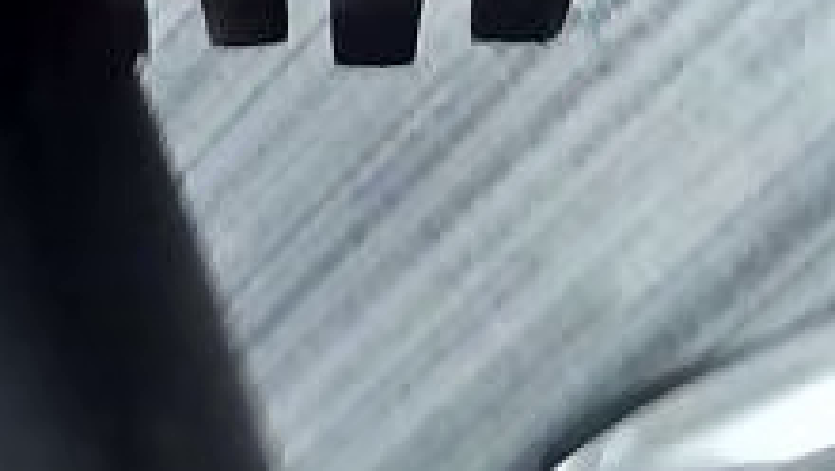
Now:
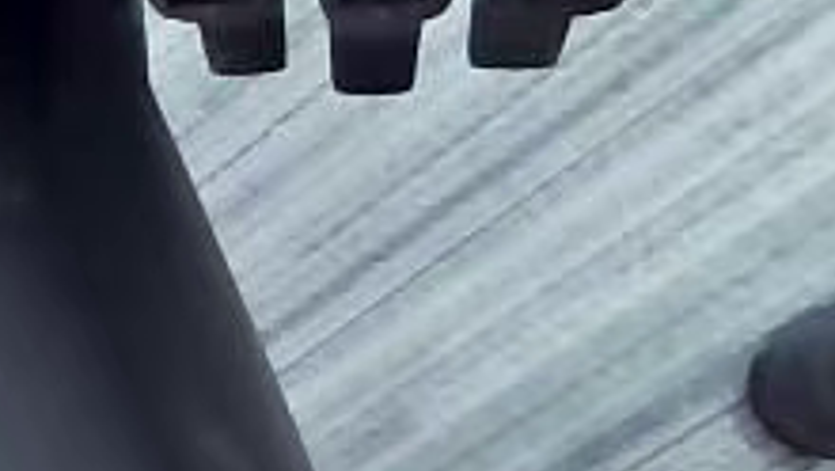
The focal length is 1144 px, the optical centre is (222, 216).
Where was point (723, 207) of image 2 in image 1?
[458, 347]
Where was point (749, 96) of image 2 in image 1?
[466, 240]
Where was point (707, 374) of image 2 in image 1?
out of view
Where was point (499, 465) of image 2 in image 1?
out of view
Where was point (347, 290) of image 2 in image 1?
hidden
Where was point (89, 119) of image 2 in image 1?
on the gripper
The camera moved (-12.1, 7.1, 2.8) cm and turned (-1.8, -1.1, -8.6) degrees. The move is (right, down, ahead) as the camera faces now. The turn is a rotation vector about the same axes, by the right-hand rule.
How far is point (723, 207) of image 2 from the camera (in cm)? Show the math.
In image 1: (458, 347)
Lens distortion: small
Corrected for the turn = (458, 347) rotated by (1.8, 1.1, 8.6) degrees = (460, 347)
Parallax in x = 460 - 723 = -263 px
Pixels from centre = 460 - 222 = 238 px
Depth = (focal length * move right - pixels from centre * move ahead) / parallax = (1144 * (-12.1) - 238 * 2.8) / (-263) = (-13842.4 - 666.4) / (-263) = -14508.8 / (-263) = 55.2 cm
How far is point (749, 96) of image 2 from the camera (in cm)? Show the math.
In image 1: (466, 240)
Lens distortion: small
Corrected for the turn = (466, 240) rotated by (1.8, 1.1, 8.6) degrees = (485, 242)
Parallax in x = 485 - 749 = -264 px
Pixels from centre = 485 - 222 = 263 px
Depth = (focal length * move right - pixels from centre * move ahead) / parallax = (1144 * (-12.1) - 263 * 2.8) / (-264) = (-13842.4 - 736.4) / (-264) = -14578.8 / (-264) = 55.2 cm
